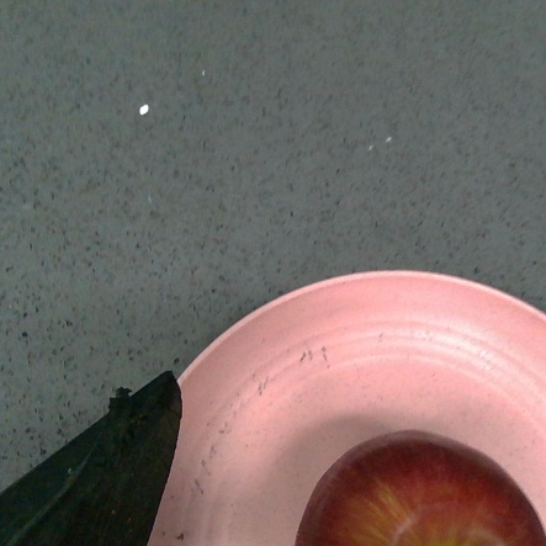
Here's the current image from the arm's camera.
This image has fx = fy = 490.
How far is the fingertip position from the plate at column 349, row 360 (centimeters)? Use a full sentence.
From the fingertips, the distance to the plate at column 349, row 360 comes to 11.9 cm.
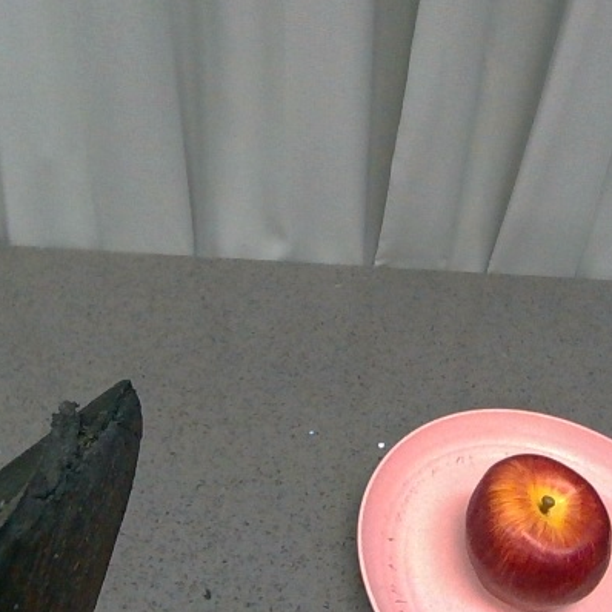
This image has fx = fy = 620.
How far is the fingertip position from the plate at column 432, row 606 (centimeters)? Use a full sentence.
From the fingertips, the distance to the plate at column 432, row 606 comes to 30.8 cm.
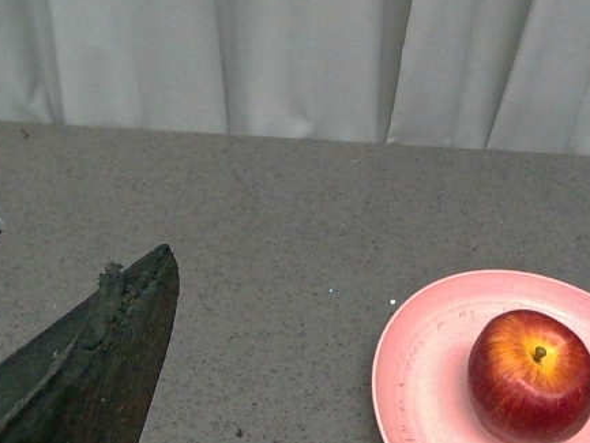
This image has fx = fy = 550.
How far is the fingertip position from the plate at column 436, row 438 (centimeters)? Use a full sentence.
From the fingertips, the distance to the plate at column 436, row 438 comes to 31.3 cm.
